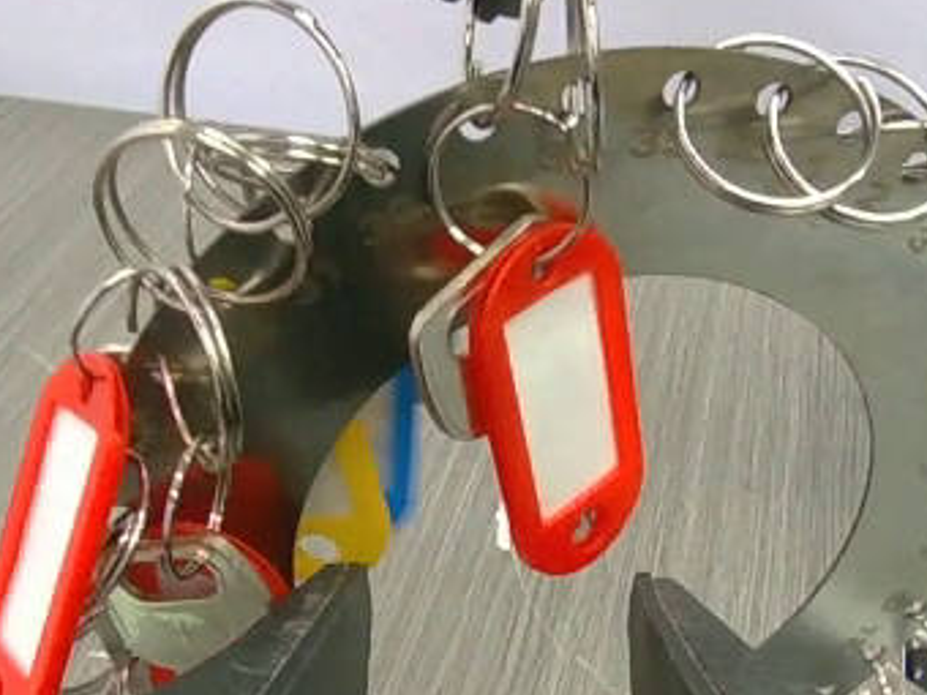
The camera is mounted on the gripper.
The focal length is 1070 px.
Q: In a horizontally flipped copy of this photo, which side would the yellow tag at x=342, y=530 be on compared with the red-tagged key at x=77, y=448, right or left?
A: left
Q: Going left to right through the image, is the yellow tag at x=342, y=530 the first of the red-tagged key at x=77, y=448 and the yellow tag at x=342, y=530 you would count?
A: no
